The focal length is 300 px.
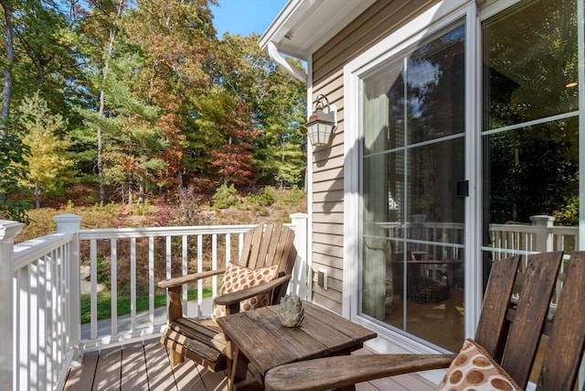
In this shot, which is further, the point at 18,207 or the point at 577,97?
the point at 18,207

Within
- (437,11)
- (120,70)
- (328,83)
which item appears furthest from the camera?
(120,70)

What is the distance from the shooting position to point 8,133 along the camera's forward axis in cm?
442

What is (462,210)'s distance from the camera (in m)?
1.77

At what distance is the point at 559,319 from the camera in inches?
33.6

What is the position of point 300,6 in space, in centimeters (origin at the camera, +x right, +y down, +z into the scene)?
(7, -161, 257)

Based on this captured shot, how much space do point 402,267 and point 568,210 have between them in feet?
3.31

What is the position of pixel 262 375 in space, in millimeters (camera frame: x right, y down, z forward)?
(-111, 674, 1122)

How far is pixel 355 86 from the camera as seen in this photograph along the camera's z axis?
2.61 m

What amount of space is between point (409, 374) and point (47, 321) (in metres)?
2.23

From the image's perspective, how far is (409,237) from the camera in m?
2.10

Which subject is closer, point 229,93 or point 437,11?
point 437,11

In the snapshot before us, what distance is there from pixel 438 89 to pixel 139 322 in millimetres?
3706

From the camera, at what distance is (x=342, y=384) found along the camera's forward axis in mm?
915

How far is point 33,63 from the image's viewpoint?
9.37 meters

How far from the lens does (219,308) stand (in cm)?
229

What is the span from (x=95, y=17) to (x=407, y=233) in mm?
12543

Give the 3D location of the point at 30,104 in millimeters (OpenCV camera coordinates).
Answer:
(-6806, -2352, 7797)

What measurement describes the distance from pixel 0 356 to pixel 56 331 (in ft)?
3.57

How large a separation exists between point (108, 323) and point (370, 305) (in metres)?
3.01

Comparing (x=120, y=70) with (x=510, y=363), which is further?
(x=120, y=70)

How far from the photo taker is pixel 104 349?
2428 millimetres

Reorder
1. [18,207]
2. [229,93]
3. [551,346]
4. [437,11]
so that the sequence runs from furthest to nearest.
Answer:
[229,93], [18,207], [437,11], [551,346]
